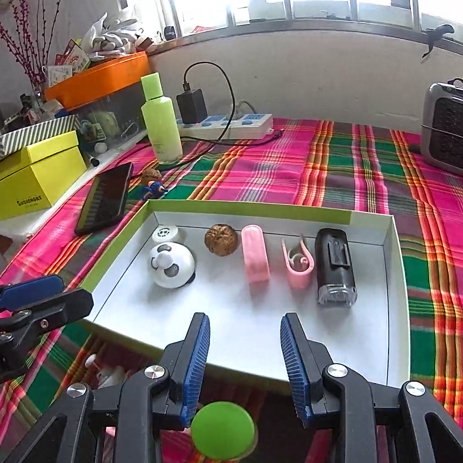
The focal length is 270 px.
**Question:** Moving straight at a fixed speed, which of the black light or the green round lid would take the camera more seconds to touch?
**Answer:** the black light

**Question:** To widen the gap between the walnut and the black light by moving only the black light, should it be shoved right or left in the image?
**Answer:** right

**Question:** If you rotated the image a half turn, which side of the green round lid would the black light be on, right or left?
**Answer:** left

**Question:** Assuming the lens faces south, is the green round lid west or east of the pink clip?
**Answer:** east

